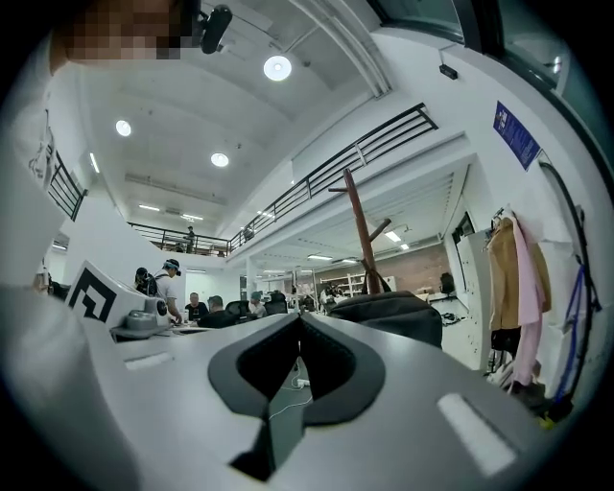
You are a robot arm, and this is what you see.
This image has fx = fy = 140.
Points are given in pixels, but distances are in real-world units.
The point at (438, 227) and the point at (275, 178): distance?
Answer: 610.4 centimetres
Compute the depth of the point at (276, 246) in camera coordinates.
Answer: 382.5 centimetres
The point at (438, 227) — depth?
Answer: 410.6 centimetres
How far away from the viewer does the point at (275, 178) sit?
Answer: 475.3 centimetres
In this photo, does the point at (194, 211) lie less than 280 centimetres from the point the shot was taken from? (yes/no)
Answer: No
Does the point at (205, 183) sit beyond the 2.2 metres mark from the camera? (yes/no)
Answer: Yes
